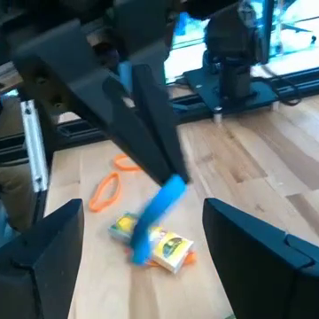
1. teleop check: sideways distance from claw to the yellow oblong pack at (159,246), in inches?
right: 1.1 inches
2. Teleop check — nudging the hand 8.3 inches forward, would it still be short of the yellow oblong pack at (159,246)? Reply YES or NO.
NO
